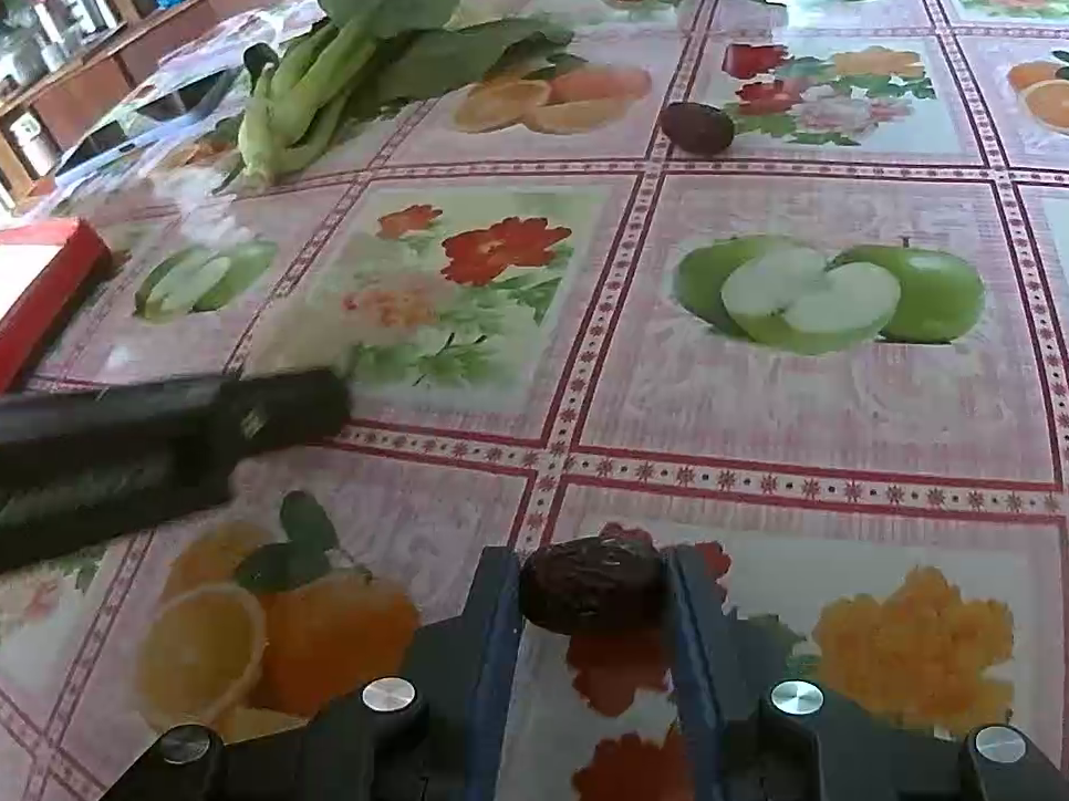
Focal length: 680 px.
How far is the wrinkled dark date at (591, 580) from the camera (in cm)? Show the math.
Physical size ≈ 1.7 cm
Edge pixels: (589, 538), (595, 632)
Size in pixels = √((595 - 589)² + (632 - 538)²) = 94 px
Depth = focal length · physical size / size in pixels = 680 · 1.7 / 94 = 12.3 cm
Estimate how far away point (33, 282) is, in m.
0.240
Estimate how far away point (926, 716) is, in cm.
10.3
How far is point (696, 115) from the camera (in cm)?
21.8
